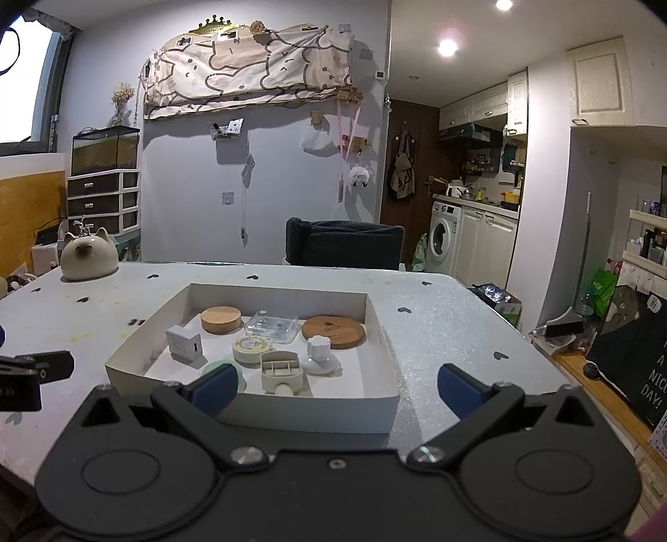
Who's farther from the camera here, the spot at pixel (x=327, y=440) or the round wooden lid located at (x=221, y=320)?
It would be the round wooden lid located at (x=221, y=320).

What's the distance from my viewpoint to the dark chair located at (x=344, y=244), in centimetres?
About 93.8 centimetres from the camera.

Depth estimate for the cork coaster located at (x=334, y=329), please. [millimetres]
Looks like 474 millimetres.

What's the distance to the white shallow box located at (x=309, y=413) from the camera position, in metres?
Roughly 0.268 metres.

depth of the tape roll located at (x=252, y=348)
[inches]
About 15.1 inches from the camera.

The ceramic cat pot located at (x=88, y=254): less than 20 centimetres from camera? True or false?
False.

